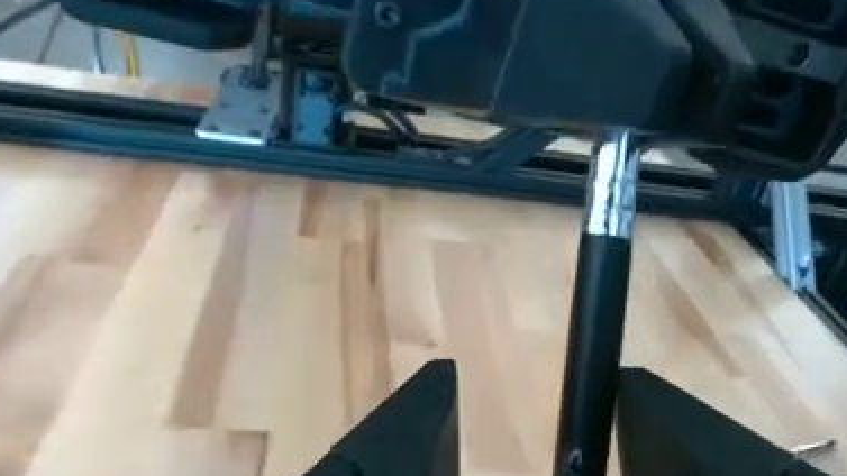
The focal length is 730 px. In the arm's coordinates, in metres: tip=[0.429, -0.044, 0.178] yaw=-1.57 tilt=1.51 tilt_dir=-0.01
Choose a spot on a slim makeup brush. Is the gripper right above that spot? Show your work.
Slim makeup brush: pixel (580, 398)
Where the gripper would land: (547, 395)
Error right in the picture ≈ 0.004 m
Error up in the picture ≈ -0.004 m
Picture right, in the arm's axes = (cos(yaw), sin(yaw)) = (cos(-1.57), sin(-1.57)) = (0.001, -1.000)
Picture up, in the arm's axes = (-sin(yaw), cos(yaw)) = (1.000, 0.001)
Move = error right × picture right + error up × picture up = 0.004 × (0.001, -1.000) + (-0.004) × (1.000, 0.001) = (-0.004, -0.004) m
New position = tip + move = (0.429, -0.044) + (-0.004, -0.004) = (0.425, -0.048) m
Length of the move = √((-0.004)² + (-0.004)²) = 0.006 m
Lined up (within 0.02 m)? 0.006 < 0.02, so yes
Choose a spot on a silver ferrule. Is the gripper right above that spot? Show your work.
Silver ferrule: pixel (609, 196)
Where the gripper would land: (547, 395)
Error right in the picture ≈ 0.003 m
Error up in the picture ≈ 0.008 m
Picture right, in the arm's axes = (cos(yaw), sin(yaw)) = (cos(-1.57), sin(-1.57)) = (0.001, -1.000)
Picture up, in the arm's axes = (-sin(yaw), cos(yaw)) = (1.000, 0.001)
Move = error right × picture right + error up × picture up = 0.003 × (0.001, -1.000) + 0.008 × (1.000, 0.001) = (0.008, -0.003) m
New position = tip + move = (0.429, -0.044) + (0.008, -0.003) = (0.437, -0.047) m
Length of the move = √(0.008² + (-0.003)²) = 0.009 m
Lined up (within 0.02 m)? 0.009 < 0.02, so yes
